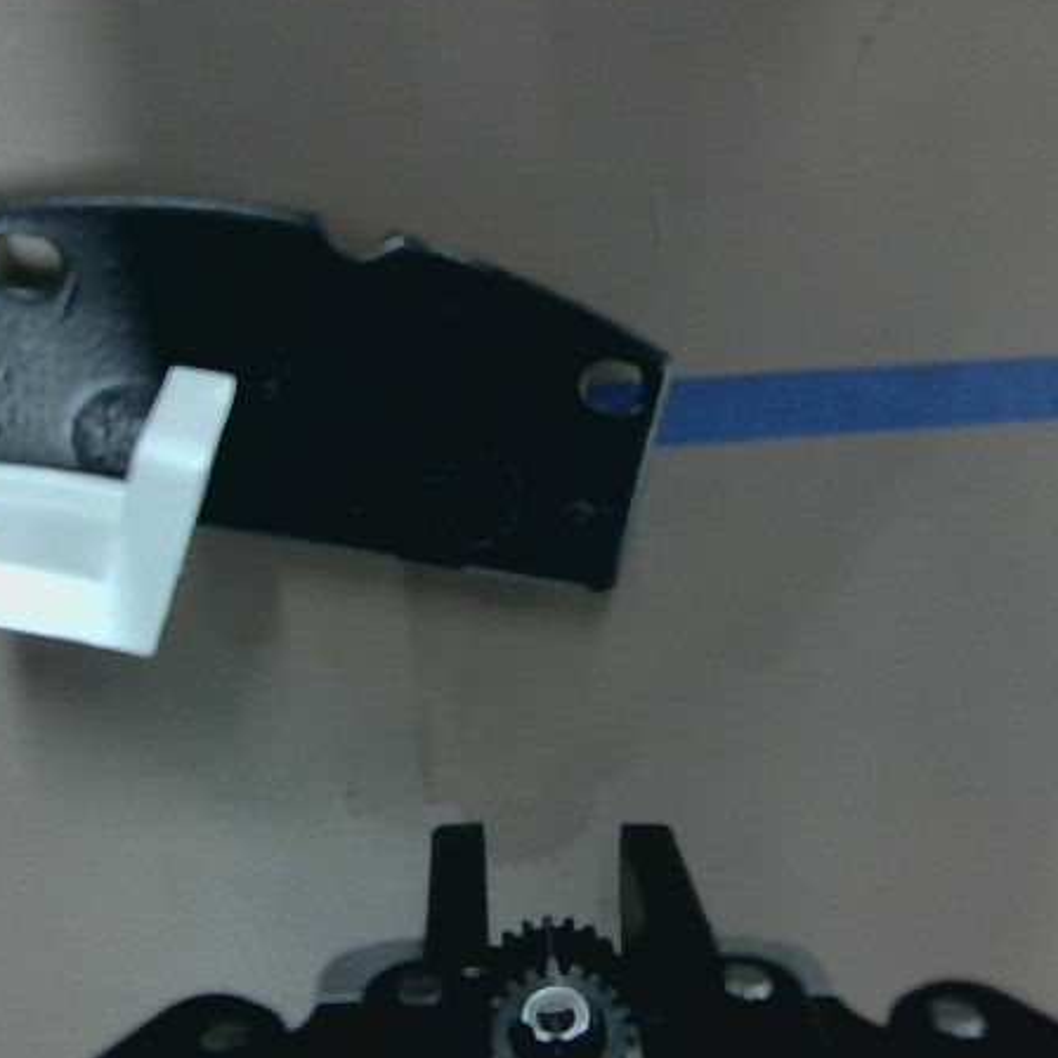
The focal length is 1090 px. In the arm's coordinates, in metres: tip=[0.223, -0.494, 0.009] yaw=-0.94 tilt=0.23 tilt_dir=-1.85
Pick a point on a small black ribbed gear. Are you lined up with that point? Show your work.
Small black ribbed gear: at (546, 957)
Going straight down, the gripper lands at: (551, 894)
Error right in the picture ≈ -0.005 m
Error up in the picture ≈ 0.005 m (as if seen from straight overhead; perspective puts the point's pixel below the landing spot)
Picture right, in the arm's axes = (cos(yaw), sin(yaw)) = (cos(-0.94), sin(-0.94)) = (0.590, -0.808)
Picture up, in the arm's axes = (-sin(yaw), cos(yaw)) = (0.808, 0.590)
Move = error right × picture right + error up × picture up = -0.005 × (0.590, -0.808) + 0.005 × (0.808, 0.590) = (0.001, 0.007) m
New position = tip + move = (0.223, -0.494) + (0.001, 0.007) = (0.224, -0.487) m
Distance to move = √(0.001² + 0.007²) = 0.007 m
Lined up (within 0.02 m)? 0.007 < 0.02, so yes
